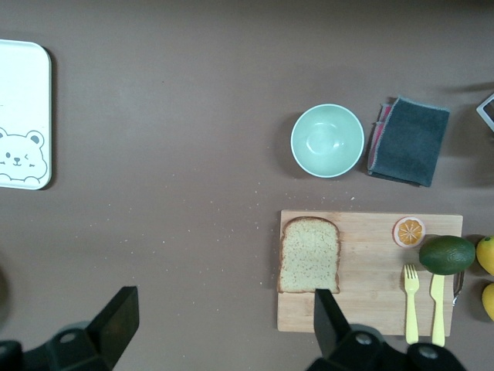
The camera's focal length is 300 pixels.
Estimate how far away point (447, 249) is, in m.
0.49
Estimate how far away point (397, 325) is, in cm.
56.4
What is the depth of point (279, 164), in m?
0.55
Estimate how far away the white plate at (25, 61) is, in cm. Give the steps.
Physical span ~ 26.9 cm
Opposite edges: (25, 42), (25, 188)
Span in the image = 188 - 42 = 146 px
Distance = focal length * physical span / span in the image = 300 * 26.9 / 146 = 55.3 cm
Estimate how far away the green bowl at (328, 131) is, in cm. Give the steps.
Physical span ~ 12.1 cm
Opposite edges: (327, 103), (327, 177)
Span in the image = 177 - 103 = 74 px
Distance = focal length * physical span / span in the image = 300 * 12.1 / 74 = 49.1 cm
